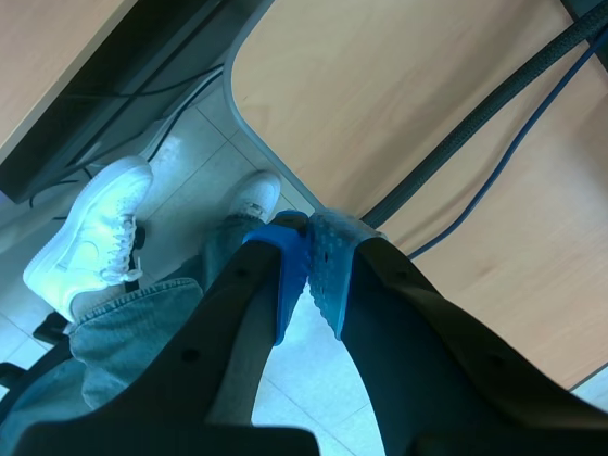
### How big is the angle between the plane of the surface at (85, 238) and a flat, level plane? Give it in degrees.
4

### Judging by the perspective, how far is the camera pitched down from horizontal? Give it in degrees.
68

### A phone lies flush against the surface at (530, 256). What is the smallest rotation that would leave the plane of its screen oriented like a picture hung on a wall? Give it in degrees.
90

